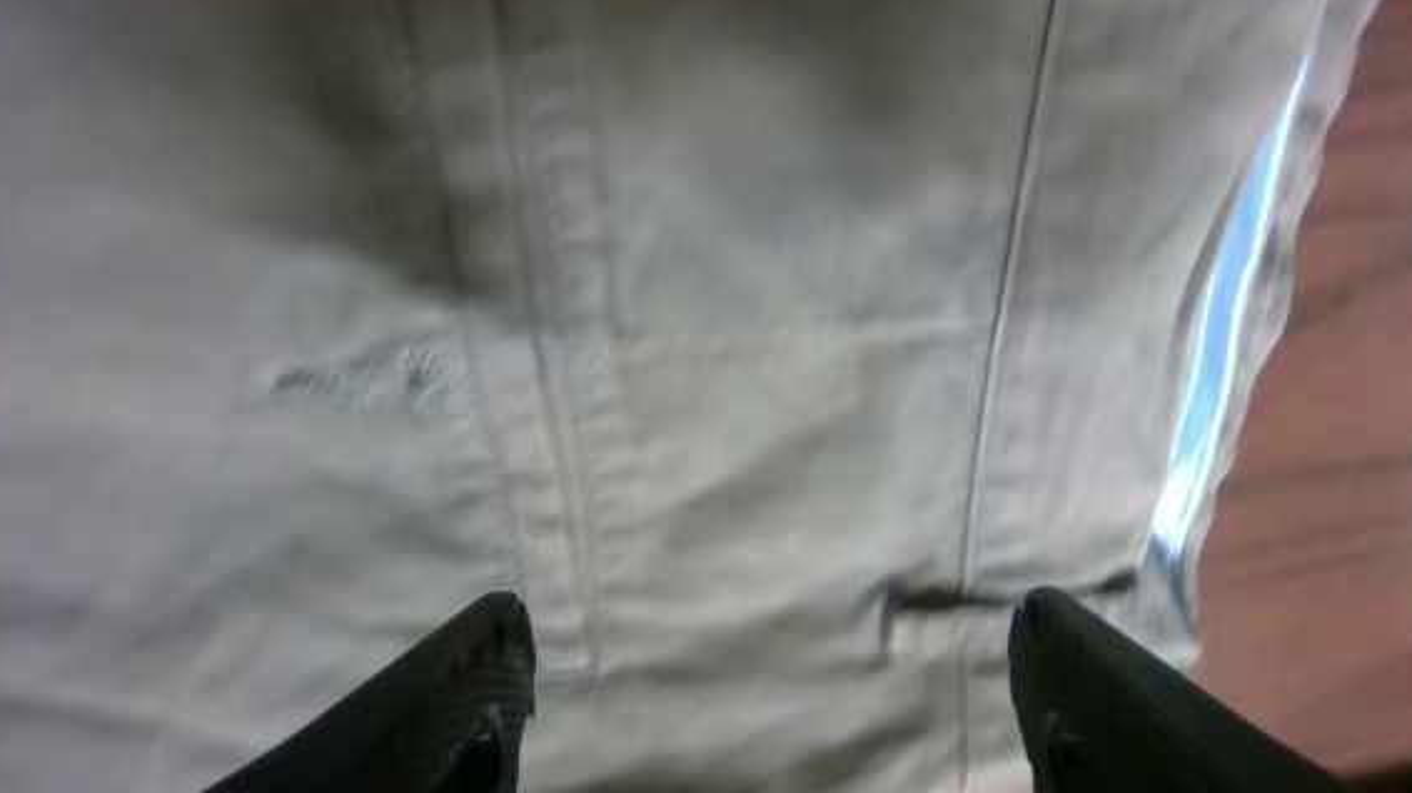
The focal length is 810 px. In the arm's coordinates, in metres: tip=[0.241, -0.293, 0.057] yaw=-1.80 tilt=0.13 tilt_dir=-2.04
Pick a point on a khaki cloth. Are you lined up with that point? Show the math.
Khaki cloth: pixel (717, 270)
Spot straight below the gripper: (728, 365)
Offset right in the picture ≈ -0.002 m
Offset up in the picture ≈ 0.019 m
Picture right, in the arm's axes = (cos(yaw), sin(yaw)) = (cos(-1.80), sin(-1.80)) = (-0.227, -0.974)
Picture up, in the arm's axes = (-sin(yaw), cos(yaw)) = (0.974, -0.227)
Move = offset right * picture right + offset up * picture up = -0.002 * (-0.227, -0.974) + 0.019 * (0.974, -0.227) = (0.019, -0.002) m
New position = tip + move = (0.241, -0.293) + (0.019, -0.002) = (0.260, -0.295) m
Distance to move = sqrt(0.019^2 + (-0.002)^2) = 0.019 m
Lined up (within 0.02 m)? 0.019 < 0.02, so yes
